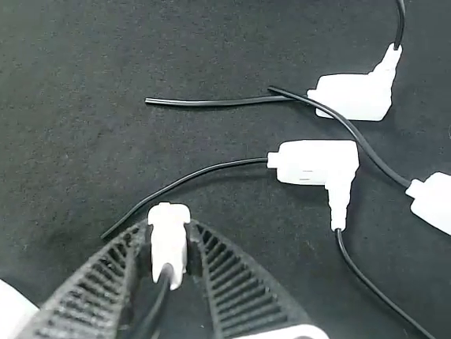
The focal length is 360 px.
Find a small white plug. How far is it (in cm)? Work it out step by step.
Position in the image: (167, 241)
Edge pixels: (150, 246), (186, 246)
Size in pixels = 186 − 150 = 36 px
Physical size ≈ 1.2 cm
Depth = focal length × physical size / size in pixels = 360 × 1.2 / 36 = 12.0 cm
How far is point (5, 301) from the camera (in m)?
0.218
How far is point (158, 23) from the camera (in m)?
0.333
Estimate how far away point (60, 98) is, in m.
0.305
